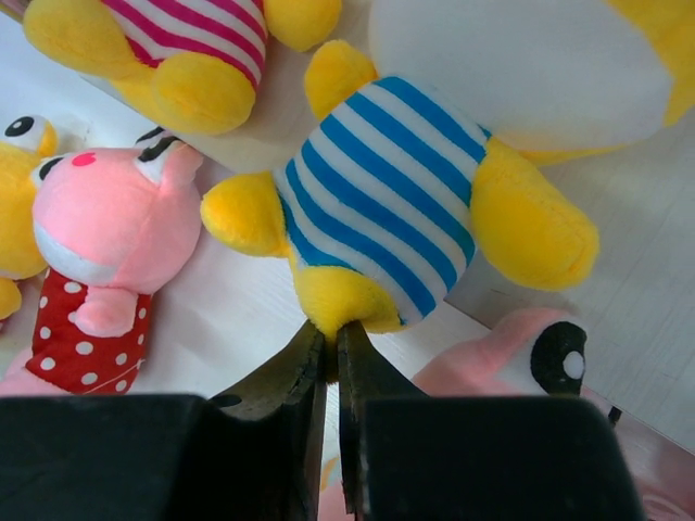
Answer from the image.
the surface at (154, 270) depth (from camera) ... 26.1 cm.
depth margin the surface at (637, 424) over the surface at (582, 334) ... 6.0 cm.
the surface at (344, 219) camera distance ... 12.9 cm.
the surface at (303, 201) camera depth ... 13.6 cm.
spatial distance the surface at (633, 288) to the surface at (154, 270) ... 24.8 cm.
